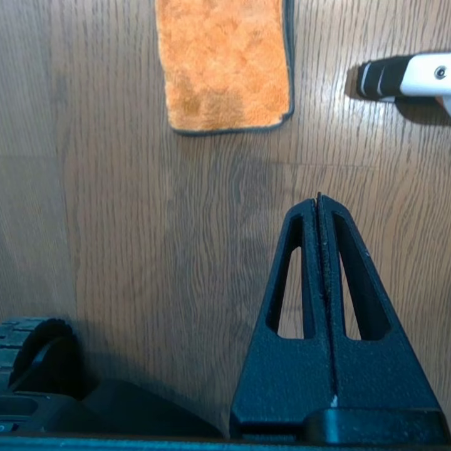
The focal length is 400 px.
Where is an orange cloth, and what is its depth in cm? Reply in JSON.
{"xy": [222, 35], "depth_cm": 42.5}
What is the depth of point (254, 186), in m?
0.473
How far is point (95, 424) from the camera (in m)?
0.377
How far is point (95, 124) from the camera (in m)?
0.461
